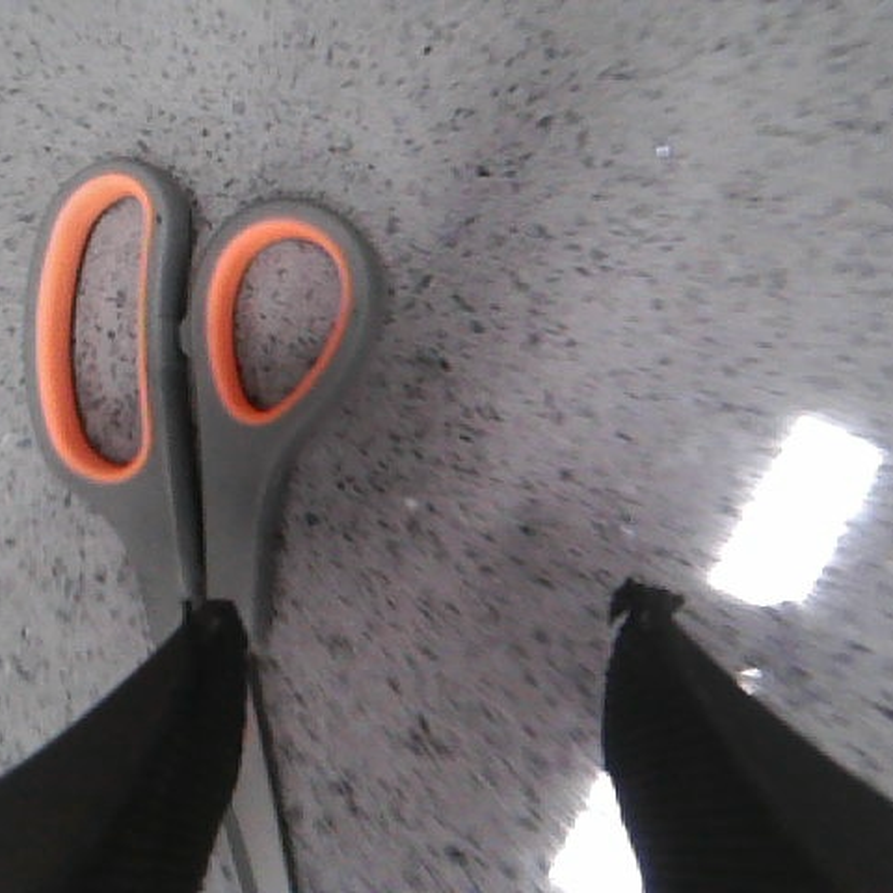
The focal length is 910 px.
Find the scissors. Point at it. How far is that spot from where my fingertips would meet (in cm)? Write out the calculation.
Where the fingertips would meet: at (427, 670), depth ≈ 11.6 cm
Scissors: at (192, 506), depth ≈ 19.4 cm
Ahead = object depth - fingertip depth = 19.4 - 11.6 = 7.8 cm
Right of the fingertips ≈ -5.0 cm
Down from the fingertips ≈ -1.2 cm
Total distance = √(ahead² + right² + down²) = √(7.8² + (-5.0)² + (-1.2)²) = 9.3 cm
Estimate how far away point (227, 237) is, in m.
0.192
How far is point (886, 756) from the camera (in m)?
0.176
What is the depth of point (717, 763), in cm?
8.1
